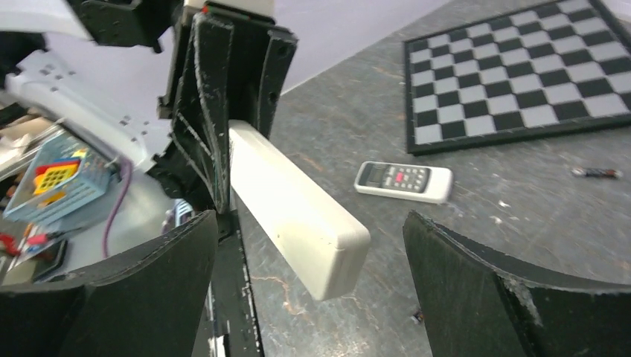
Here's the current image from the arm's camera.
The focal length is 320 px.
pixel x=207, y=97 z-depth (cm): 20
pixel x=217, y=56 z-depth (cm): 20
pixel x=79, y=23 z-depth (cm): 28
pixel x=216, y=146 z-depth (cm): 21
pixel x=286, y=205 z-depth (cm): 16
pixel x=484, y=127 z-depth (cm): 45
